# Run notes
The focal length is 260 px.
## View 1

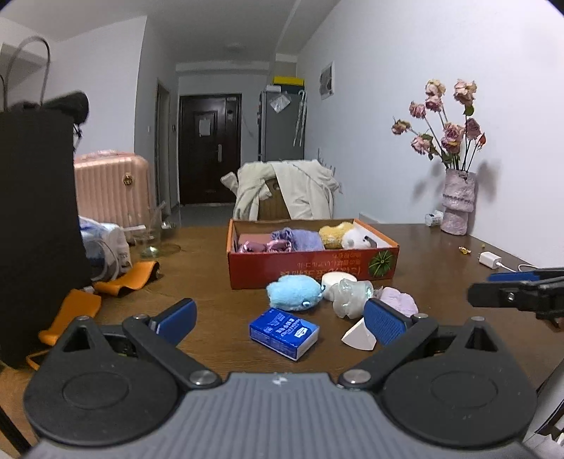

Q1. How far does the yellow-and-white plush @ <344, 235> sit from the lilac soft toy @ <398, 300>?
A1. approximately 28.4 cm

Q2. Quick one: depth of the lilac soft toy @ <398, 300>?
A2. approximately 35.0 cm

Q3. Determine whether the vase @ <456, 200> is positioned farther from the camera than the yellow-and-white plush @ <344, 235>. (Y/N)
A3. Y

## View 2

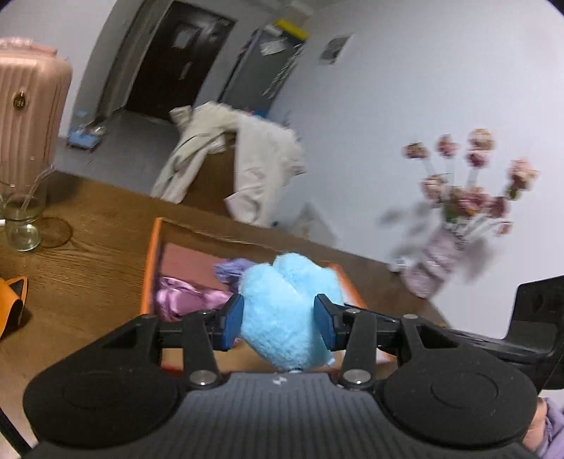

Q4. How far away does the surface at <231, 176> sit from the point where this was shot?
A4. approximately 104.8 cm

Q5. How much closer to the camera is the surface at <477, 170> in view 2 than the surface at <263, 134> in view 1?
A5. 231.4 cm

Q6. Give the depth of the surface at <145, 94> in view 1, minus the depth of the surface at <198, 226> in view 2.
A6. 197.8 cm

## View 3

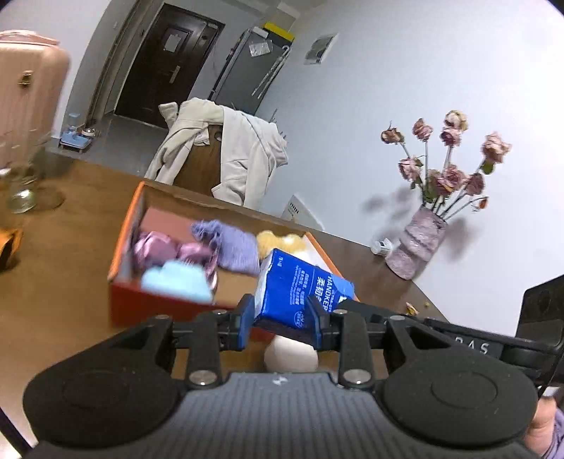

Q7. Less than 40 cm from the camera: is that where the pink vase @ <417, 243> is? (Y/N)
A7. N

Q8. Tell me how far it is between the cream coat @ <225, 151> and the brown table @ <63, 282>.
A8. approximately 91.8 cm

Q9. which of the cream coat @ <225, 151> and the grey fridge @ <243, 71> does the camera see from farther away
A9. the grey fridge

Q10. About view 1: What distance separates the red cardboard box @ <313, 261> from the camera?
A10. approximately 45.9 cm

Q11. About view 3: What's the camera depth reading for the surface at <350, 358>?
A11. approximately 6.8 cm

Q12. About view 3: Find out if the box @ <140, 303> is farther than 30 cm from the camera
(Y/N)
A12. N

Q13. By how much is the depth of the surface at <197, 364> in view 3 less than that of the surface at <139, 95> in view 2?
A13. 337.8 cm

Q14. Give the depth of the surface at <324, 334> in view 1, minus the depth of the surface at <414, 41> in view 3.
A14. -65.3 cm

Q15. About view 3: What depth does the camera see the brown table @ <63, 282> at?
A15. approximately 22.2 cm

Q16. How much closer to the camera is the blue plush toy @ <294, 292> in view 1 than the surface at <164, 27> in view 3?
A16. 255.4 cm

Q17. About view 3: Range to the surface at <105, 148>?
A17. approximately 227.9 cm

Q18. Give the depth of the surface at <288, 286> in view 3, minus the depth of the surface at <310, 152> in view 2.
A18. -162.2 cm

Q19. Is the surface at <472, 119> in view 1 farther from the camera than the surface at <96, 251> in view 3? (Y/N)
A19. Y

